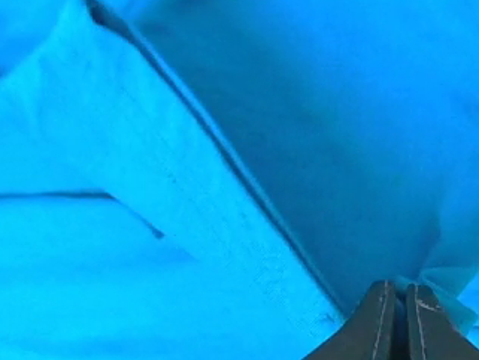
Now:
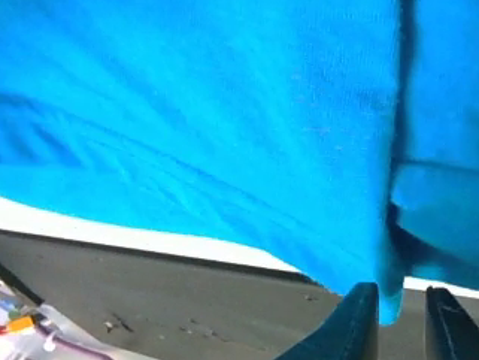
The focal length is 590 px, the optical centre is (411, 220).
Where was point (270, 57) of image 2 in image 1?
hidden
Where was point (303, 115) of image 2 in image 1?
out of view
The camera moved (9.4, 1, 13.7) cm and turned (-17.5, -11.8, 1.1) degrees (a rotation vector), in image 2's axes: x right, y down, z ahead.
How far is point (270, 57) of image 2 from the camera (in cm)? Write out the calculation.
Same point in image 1: hidden, so can't triangulate
Depth by eye ≈ 11.9 cm
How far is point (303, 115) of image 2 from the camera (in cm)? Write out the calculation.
Same point in image 1: out of view, so can't triangulate
Depth by eye ≈ 12.5 cm
